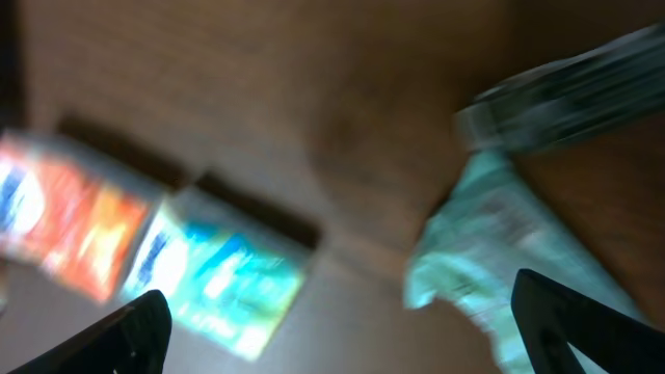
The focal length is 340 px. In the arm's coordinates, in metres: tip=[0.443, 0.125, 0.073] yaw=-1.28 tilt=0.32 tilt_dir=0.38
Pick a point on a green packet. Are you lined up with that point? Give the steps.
Green packet: pixel (227, 281)
Spot straight below the gripper: (334, 236)
Offset right in the image ≈ -0.047 m
Offset up in the image ≈ -0.013 m
Image right, in the arm's axes = (cos(yaw), sin(yaw)) = (cos(-1.28), sin(-1.28)) = (0.287, -0.958)
Image up, in the arm's axes = (-sin(yaw), cos(yaw)) = (0.958, 0.287)
Move = offset right * image right + offset up * image up = -0.047 * (0.287, -0.958) + (-0.013) * (0.958, 0.287) = (-0.026, 0.041) m
New position = tip + move = (0.443, 0.125) + (-0.026, 0.041) = (0.417, 0.166) m
Length of the move = sqrt((-0.026)^2 + 0.041^2) = 0.049 m
Lined up (within 0.02 m)? 0.049 >= 0.02, so no
